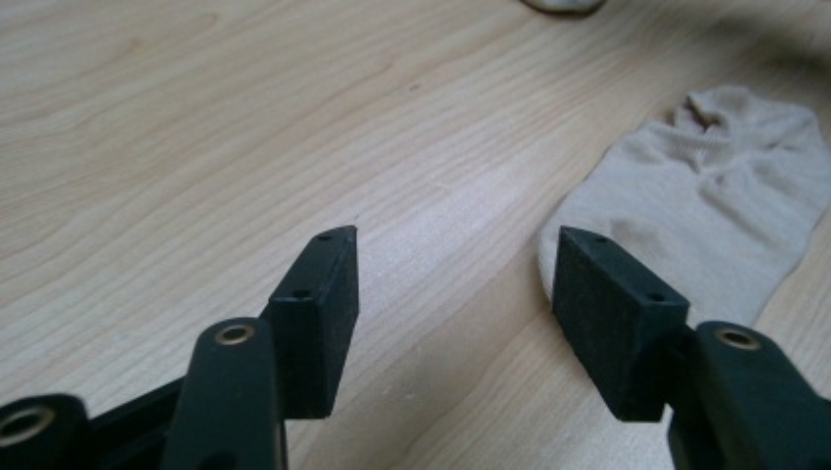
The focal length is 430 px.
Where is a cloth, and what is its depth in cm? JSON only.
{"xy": [704, 190], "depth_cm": 17.9}
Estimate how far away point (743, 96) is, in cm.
20.5
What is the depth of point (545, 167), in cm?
18.9
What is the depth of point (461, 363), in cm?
14.0
